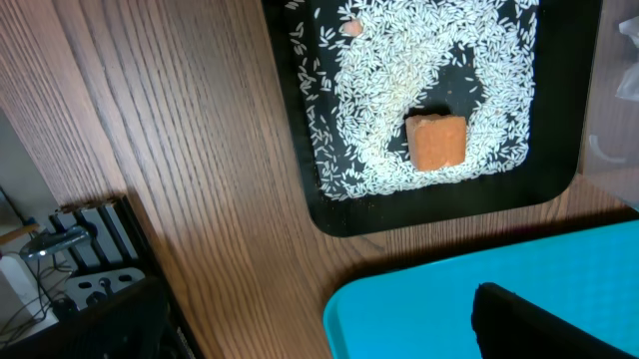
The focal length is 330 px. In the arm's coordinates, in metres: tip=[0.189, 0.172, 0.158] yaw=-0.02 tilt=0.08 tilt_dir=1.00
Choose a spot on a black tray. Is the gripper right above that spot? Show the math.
Black tray: at (522, 187)
Spot straight below the gripper: (311, 143)
Offset right in the image: about 0.172 m
Offset up in the image: about -0.038 m
Image right, in the arm's axes = (cos(yaw), sin(yaw)) = (cos(-0.02), sin(-0.02)) = (1.000, -0.020)
Image up, in the arm's axes = (-sin(yaw), cos(yaw)) = (0.020, 1.000)
Move = offset right * image right + offset up * image up = 0.172 * (1.000, -0.020) + (-0.038) * (0.020, 1.000) = (0.171, -0.041) m
New position = tip + move = (0.189, 0.172) + (0.171, -0.041) = (0.360, 0.131) m
Length of the move = sqrt(0.171^2 + (-0.041)^2) = 0.176 m
Lined up (within 0.02 m)? 0.176 >= 0.02, so no
